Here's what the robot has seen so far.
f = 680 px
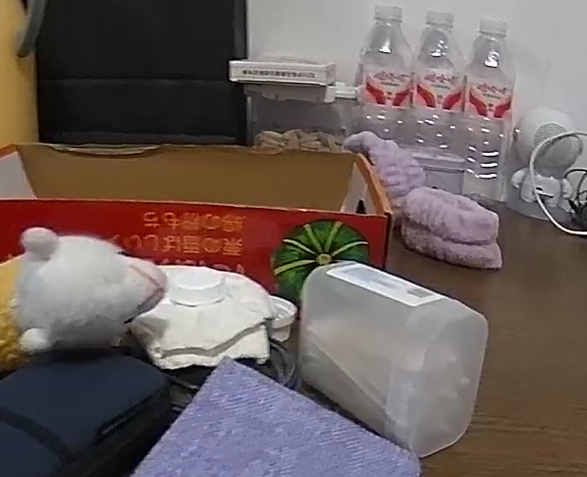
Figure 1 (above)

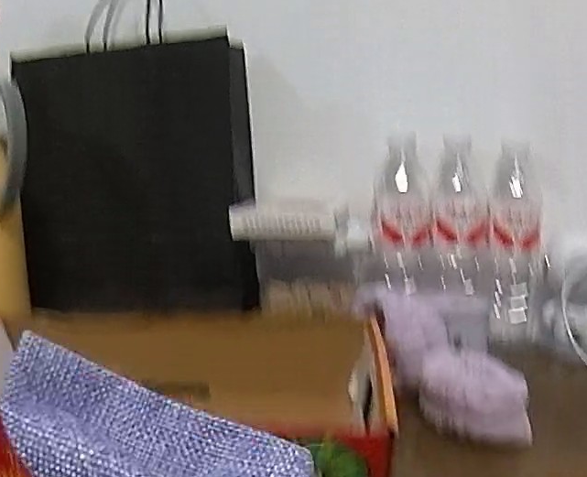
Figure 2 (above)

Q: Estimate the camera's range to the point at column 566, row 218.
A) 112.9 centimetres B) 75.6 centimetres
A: B
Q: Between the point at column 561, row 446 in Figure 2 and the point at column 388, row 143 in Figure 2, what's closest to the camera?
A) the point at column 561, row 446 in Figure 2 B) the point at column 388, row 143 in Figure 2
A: A
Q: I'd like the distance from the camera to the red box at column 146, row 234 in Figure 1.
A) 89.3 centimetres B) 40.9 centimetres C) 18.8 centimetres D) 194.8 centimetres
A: B
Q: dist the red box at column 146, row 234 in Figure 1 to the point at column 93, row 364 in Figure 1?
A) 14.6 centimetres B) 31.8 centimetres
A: A
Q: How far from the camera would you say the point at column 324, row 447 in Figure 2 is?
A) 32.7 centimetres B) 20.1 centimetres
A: A
